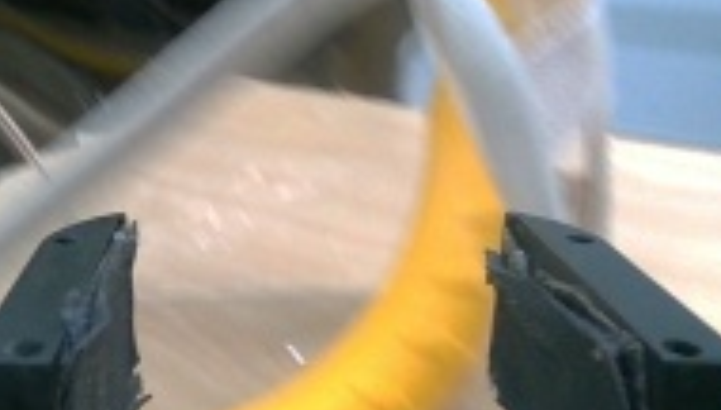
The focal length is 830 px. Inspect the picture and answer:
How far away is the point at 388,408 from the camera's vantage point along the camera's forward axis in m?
0.235

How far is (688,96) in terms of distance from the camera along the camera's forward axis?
167.4 cm

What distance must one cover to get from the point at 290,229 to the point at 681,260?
18.9 centimetres

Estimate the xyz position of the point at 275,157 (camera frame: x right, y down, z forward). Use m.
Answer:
(-0.056, -0.030, 0.530)

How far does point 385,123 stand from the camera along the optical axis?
0.561m

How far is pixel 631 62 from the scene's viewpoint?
1686 mm

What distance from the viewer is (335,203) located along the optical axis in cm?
46.8

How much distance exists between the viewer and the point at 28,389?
0.229ft

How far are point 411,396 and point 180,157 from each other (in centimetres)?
34.8

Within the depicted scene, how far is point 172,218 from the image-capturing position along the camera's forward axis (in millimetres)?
470

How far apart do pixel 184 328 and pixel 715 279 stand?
23.4 cm

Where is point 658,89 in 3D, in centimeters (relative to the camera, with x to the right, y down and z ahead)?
(56.4, -22.2, 169.0)

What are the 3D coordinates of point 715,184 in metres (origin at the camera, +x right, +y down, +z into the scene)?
(0.178, -0.010, 0.450)

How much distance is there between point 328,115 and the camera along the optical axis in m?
0.580

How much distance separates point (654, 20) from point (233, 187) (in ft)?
4.386

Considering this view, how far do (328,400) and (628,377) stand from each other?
16.8 centimetres

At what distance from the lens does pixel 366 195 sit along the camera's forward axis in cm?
47.3
